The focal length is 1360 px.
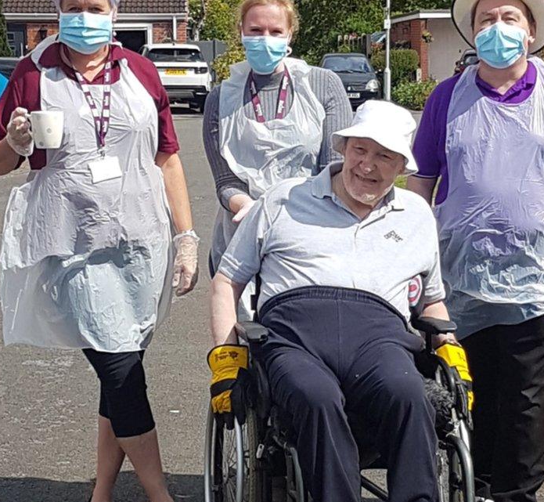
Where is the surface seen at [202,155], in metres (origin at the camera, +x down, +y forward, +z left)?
(-1.68, 24.14, 1.22)

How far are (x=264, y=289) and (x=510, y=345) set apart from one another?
1.03 metres

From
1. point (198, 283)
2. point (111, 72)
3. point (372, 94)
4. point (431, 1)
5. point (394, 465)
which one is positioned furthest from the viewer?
point (431, 1)

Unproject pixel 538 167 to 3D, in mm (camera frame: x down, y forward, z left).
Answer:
(-310, 5034, -984)

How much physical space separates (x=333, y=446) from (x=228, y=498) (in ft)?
3.02

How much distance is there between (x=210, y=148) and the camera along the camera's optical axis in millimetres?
5540

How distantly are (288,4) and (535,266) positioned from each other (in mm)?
1438

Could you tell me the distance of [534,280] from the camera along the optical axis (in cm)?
512

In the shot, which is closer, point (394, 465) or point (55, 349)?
point (394, 465)

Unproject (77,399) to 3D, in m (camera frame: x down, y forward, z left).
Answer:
(0.81, 7.45, 1.06)

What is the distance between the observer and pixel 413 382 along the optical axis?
4306mm

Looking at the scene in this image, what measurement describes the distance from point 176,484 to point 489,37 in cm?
236

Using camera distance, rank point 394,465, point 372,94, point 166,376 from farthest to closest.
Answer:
point 372,94
point 166,376
point 394,465

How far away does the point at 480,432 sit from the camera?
17.9 feet

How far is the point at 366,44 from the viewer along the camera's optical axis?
56170 millimetres

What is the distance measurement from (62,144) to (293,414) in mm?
1413

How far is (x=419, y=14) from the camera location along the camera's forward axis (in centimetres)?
4984

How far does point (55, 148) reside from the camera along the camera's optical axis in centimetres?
485

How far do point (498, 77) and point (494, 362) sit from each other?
111 centimetres

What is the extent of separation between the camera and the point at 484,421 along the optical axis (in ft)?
17.8

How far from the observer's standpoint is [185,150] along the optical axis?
82.0 feet

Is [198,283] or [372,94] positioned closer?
[198,283]

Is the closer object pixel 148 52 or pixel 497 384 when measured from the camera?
pixel 497 384
